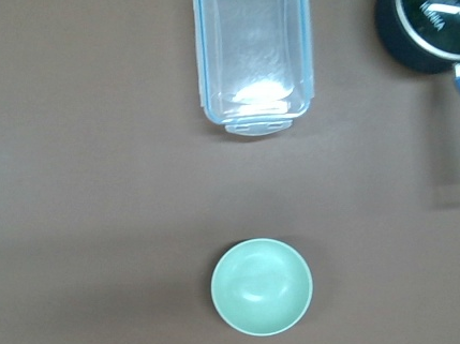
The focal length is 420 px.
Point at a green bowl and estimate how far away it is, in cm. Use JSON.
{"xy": [261, 285], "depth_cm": 60.5}
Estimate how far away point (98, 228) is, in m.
0.606
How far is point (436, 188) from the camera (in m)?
0.583
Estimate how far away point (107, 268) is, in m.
0.612
